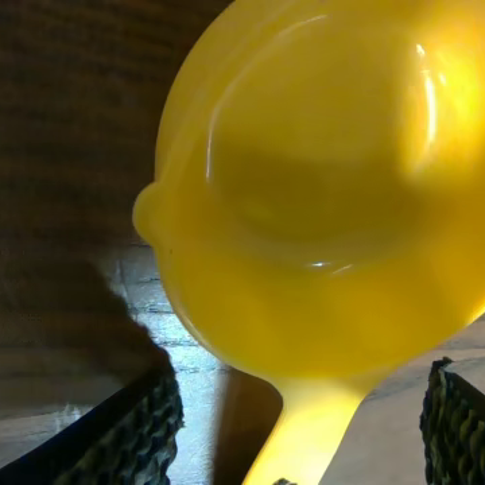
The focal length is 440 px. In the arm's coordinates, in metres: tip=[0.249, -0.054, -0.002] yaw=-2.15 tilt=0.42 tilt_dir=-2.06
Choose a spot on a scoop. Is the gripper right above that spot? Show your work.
Scoop: at (379, 123)
Going straight down, the gripper lands at: (299, 397)
Error right in the image ≈ 0.017 m
Error up in the image ≈ 0.056 m
Image right, in the arm's axes = (cos(yaw), sin(yaw)) = (cos(-2.15), sin(-2.15)) = (-0.547, -0.837)
Image up, in the arm's axes = (-sin(yaw), cos(yaw)) = (0.837, -0.547)
Move = error right × image right + error up × image up = 0.017 × (-0.547, -0.837) + 0.056 × (0.837, -0.547) = (0.038, -0.045) m
Goal = tip + move = (0.249, -0.054) + (0.038, -0.045) = (0.287, -0.099) m
Distance to move = √(0.038² + (-0.045)²) = 0.059 m
Lined up (within 0.02 m)? 0.059 ≥ 0.02, so no
